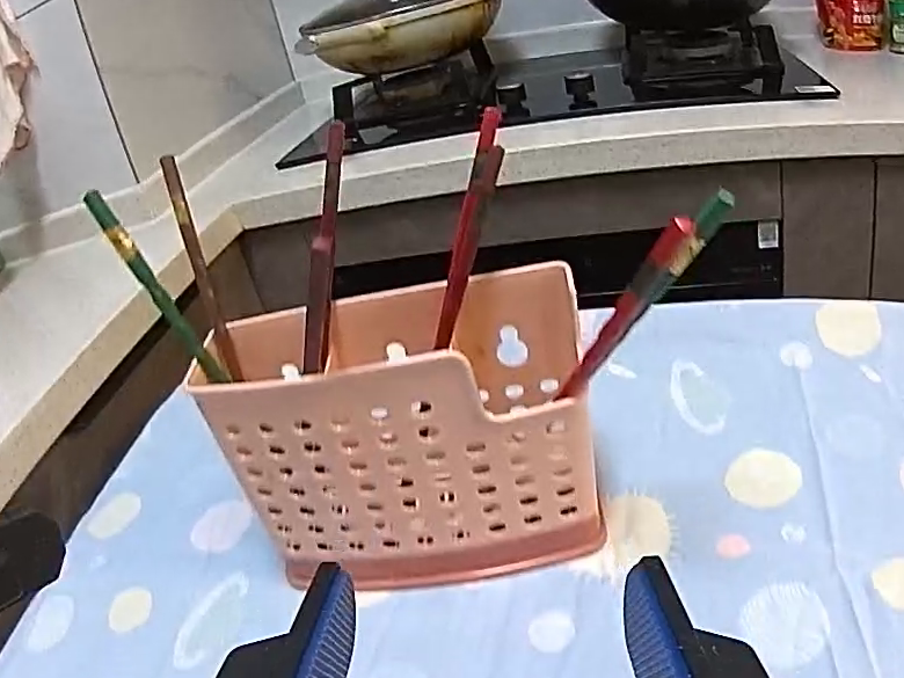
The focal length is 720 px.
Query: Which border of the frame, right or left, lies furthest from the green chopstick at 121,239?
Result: right
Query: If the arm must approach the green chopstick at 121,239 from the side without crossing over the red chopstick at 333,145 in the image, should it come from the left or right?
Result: left
